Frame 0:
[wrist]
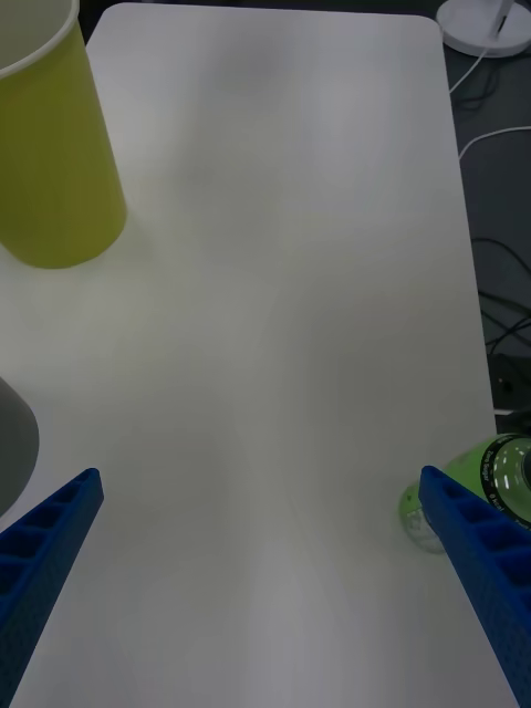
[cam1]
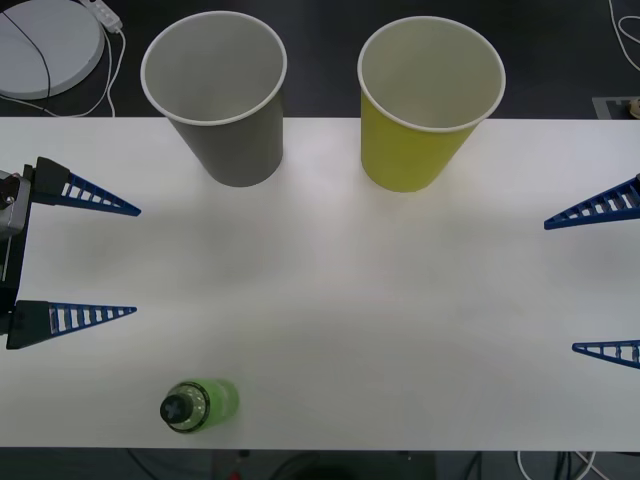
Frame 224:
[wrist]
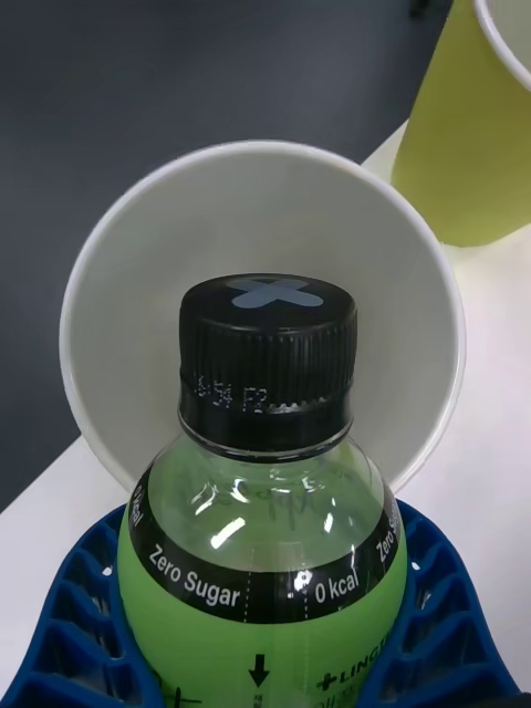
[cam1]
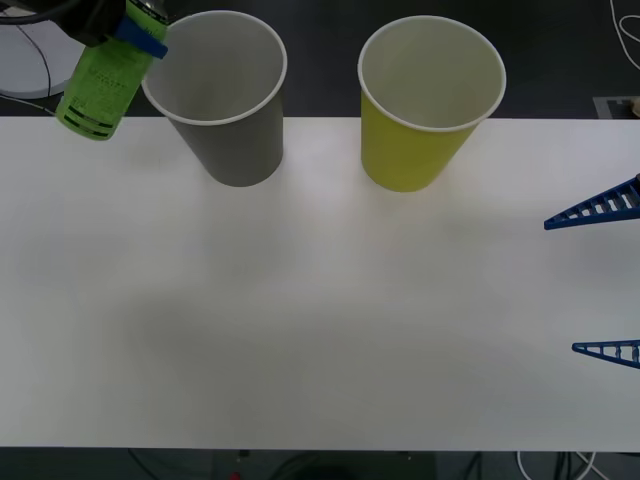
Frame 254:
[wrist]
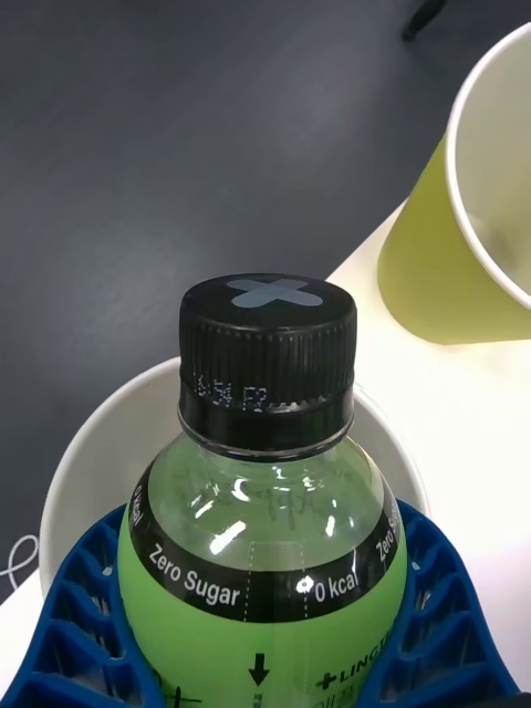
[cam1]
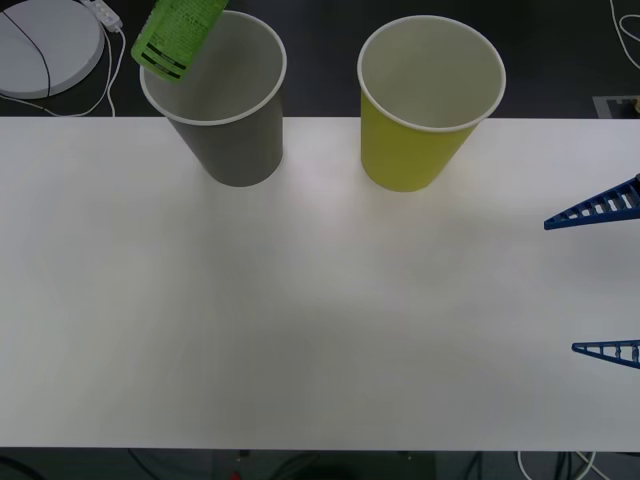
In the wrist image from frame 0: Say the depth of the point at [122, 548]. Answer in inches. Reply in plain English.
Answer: It's roughly 15.0 in from the lens.
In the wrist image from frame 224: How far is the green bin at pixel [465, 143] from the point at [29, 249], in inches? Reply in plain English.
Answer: The distance is about 43.5 in.
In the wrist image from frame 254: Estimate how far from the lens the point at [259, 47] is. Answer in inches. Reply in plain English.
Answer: 52.7 in from the camera.
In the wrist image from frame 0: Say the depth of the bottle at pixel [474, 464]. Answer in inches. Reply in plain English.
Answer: It's 10.0 in away.
